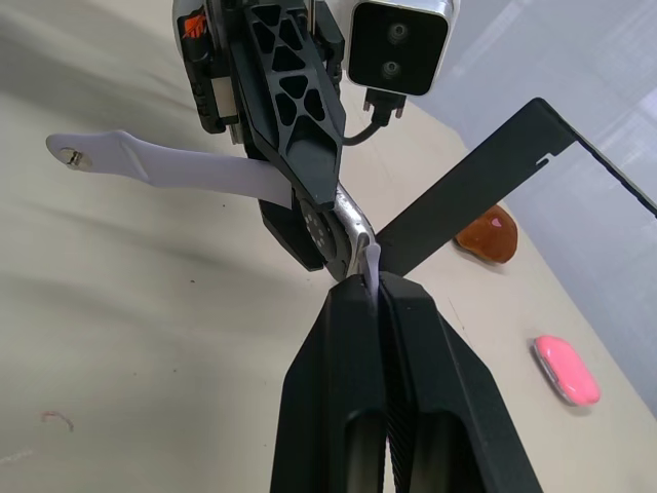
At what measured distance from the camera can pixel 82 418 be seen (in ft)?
0.461

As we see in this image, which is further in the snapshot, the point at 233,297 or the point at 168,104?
the point at 168,104

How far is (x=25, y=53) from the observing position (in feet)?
0.784

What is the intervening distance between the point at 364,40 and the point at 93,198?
0.497 feet

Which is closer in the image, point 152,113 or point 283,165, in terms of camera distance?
point 283,165

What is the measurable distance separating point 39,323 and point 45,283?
1.8 cm

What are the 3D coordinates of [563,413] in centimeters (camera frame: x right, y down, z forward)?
(22.0, 15.9, 37.1)

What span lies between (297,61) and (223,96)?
0.152 ft

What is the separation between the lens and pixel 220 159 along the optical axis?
0.395 feet

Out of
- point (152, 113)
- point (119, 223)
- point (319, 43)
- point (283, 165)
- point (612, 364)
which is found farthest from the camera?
point (612, 364)

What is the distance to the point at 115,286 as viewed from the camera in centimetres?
17.9

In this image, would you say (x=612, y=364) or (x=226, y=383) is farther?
(x=612, y=364)

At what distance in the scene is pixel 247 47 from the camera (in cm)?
12.5

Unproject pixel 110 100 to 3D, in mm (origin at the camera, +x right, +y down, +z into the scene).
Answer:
(-140, -92, 260)

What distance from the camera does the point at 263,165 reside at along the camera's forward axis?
0.399 ft

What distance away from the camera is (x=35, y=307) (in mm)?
154

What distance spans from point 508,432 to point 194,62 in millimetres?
147

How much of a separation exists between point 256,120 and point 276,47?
0.084 feet

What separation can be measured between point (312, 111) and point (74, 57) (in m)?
0.235

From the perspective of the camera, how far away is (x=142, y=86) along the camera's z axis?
0.952ft

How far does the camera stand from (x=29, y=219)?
17.5 centimetres

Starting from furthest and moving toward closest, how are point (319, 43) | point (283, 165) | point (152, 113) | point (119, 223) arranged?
point (152, 113) > point (119, 223) > point (319, 43) > point (283, 165)

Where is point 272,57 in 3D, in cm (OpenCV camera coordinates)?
(-1.6, -5.5, 11.9)
